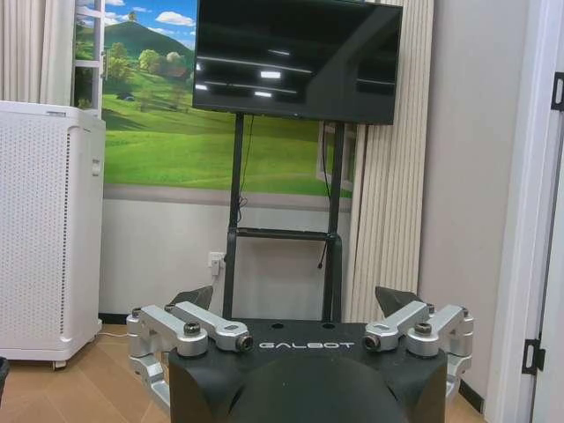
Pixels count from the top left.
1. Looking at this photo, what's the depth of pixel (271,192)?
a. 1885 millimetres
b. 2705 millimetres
a.
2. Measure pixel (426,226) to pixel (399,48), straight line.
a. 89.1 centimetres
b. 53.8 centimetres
a.
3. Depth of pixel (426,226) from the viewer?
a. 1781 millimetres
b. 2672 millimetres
a.
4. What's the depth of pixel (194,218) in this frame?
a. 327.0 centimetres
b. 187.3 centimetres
b.
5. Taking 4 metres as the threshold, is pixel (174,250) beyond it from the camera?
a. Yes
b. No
b.
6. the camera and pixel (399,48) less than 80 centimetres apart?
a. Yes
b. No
b.
